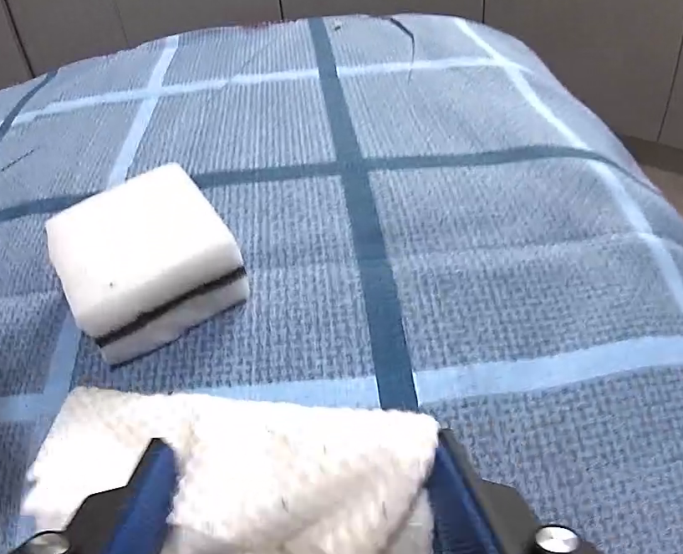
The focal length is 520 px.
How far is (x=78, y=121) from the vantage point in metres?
0.263

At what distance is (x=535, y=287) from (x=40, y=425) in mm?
162

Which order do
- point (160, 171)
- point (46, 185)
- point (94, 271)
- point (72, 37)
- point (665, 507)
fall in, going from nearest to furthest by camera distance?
point (665, 507)
point (94, 271)
point (160, 171)
point (46, 185)
point (72, 37)

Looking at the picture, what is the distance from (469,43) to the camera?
0.305 meters

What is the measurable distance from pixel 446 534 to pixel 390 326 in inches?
2.79

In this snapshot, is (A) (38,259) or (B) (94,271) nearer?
(B) (94,271)

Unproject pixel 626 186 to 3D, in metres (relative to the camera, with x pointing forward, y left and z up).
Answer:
(0.193, -0.121, 0.040)

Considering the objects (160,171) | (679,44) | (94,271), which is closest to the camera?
(94,271)

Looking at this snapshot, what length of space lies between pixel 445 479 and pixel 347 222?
111 millimetres

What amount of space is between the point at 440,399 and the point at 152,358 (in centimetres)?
8.6

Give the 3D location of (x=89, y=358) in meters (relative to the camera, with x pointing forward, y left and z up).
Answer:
(0.151, 0.081, -0.026)

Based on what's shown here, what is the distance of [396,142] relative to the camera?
225 mm

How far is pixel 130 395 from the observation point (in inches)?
5.05

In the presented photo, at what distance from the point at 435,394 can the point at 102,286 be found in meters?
0.099

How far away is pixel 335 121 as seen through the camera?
0.793ft

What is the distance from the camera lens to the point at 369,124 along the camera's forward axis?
0.782 feet

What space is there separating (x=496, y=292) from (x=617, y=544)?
8.5cm

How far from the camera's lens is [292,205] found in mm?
197

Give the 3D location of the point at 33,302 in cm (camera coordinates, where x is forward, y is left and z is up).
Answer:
(17.1, 11.6, -0.8)

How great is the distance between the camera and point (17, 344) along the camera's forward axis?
15.7cm

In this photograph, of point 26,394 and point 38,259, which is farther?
point 38,259

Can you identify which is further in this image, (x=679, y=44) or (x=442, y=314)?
(x=679, y=44)

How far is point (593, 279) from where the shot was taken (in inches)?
6.26
